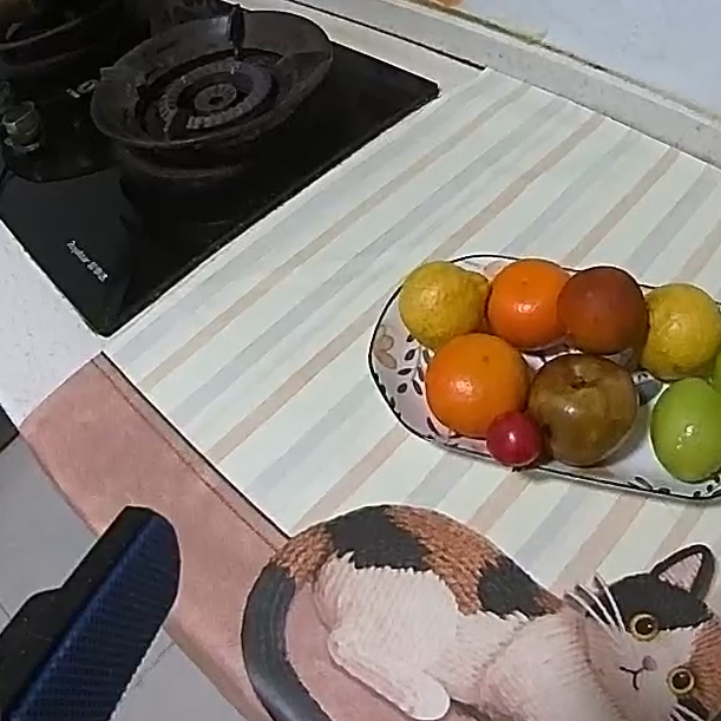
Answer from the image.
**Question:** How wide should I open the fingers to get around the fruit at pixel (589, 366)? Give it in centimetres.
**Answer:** 6.6 cm

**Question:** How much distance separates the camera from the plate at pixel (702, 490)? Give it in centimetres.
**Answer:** 40.5 cm

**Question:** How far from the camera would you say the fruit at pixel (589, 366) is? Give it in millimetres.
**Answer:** 416 mm

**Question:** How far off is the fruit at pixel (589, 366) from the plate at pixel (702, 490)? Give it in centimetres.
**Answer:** 10.2 cm

